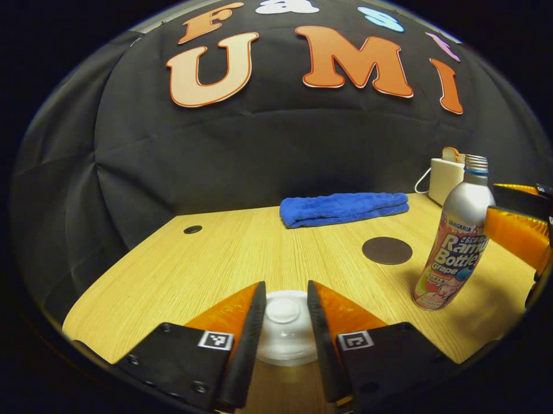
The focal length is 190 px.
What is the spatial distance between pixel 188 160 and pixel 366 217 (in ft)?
1.824

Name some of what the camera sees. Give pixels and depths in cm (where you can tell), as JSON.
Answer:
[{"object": "bottle", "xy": [455, 241]}, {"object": "dark round coaster", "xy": [387, 251], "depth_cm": 27.9}, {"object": "folded blue towel", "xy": [343, 208], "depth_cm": 45.7}, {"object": "wooden table", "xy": [190, 270], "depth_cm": 29.8}, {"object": "white teacup lid", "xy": [283, 315]}]

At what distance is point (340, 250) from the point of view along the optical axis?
318mm

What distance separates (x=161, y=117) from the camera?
0.450 m

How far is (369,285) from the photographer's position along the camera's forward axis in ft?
0.690

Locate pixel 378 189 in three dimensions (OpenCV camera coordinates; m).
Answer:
(0.333, -0.067, 0.539)

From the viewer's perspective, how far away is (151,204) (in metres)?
0.573

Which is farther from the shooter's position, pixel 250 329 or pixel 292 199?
pixel 292 199

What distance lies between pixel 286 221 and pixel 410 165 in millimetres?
456

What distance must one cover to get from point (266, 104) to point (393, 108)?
0.393 metres

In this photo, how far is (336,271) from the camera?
258mm

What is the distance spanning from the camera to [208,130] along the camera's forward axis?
48.1 centimetres

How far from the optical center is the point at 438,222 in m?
0.327

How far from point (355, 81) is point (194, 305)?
675 millimetres

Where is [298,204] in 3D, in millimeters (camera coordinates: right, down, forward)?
(61, -7, 522)

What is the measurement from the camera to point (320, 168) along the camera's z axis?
52.5 cm

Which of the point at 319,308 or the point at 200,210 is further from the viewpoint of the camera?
the point at 200,210

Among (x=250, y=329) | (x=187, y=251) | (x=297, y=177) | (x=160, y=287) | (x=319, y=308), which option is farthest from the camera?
(x=297, y=177)
